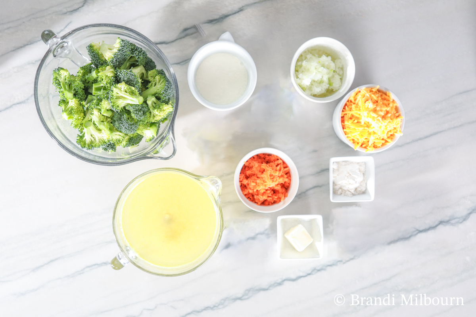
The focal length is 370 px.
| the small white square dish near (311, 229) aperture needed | 68 millimeters |
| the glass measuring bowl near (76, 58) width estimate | 193 millimeters |
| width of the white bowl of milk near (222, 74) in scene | 103 millimeters |
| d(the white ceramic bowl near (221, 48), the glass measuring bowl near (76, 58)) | 207 millimeters |
